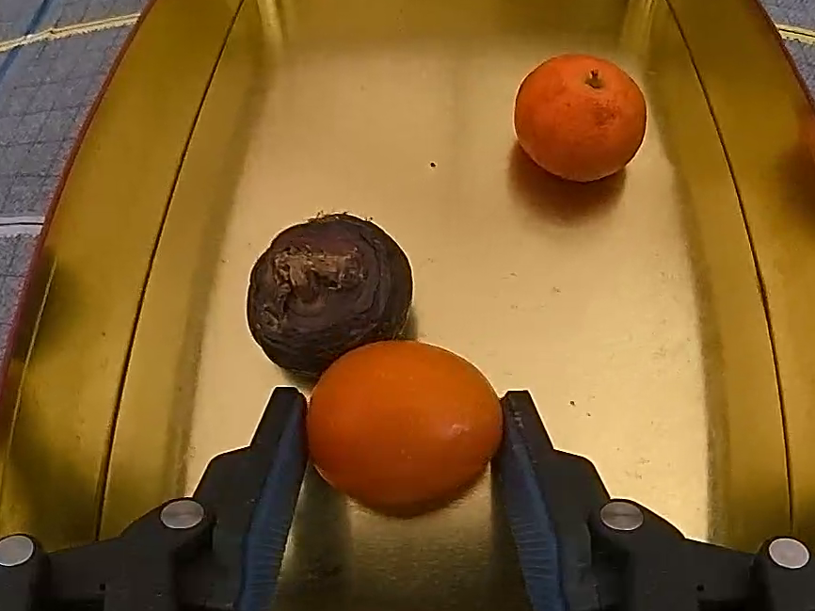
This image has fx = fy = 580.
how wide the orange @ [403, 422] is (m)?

My estimate is 0.037 m.

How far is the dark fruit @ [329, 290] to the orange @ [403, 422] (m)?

Looks like 0.035 m.

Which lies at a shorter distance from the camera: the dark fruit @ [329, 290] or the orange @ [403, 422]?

Pretty sure it's the orange.

